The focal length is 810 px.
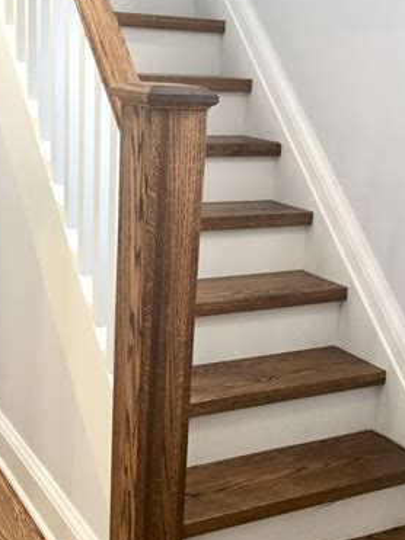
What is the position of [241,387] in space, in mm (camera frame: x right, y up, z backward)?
(104, -319, -2187)

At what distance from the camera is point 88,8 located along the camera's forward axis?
183 cm

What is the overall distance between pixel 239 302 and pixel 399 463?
0.63 metres

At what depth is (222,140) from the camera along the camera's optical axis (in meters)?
2.90

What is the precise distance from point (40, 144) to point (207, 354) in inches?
30.2

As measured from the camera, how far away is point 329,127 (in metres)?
2.68

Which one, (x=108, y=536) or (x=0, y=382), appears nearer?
(x=108, y=536)

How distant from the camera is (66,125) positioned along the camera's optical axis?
2075 mm

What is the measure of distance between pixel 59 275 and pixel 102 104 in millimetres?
556

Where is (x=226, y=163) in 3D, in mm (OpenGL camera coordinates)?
(82, 366, -2836)

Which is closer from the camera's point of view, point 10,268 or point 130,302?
point 130,302

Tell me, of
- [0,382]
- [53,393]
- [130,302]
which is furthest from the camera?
[0,382]

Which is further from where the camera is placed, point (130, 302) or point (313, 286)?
point (313, 286)

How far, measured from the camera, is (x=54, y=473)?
8.01 ft

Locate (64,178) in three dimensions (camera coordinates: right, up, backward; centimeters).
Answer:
(-36, 24, -211)

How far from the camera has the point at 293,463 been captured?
221cm

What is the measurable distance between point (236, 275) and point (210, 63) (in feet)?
3.22

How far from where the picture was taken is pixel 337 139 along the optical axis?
265 cm

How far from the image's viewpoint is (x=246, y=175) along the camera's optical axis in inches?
113

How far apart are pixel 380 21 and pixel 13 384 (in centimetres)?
165

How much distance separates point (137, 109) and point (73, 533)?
1.28 m

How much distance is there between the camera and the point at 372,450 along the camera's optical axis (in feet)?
7.65

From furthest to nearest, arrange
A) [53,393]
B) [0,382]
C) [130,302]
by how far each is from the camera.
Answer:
1. [0,382]
2. [53,393]
3. [130,302]
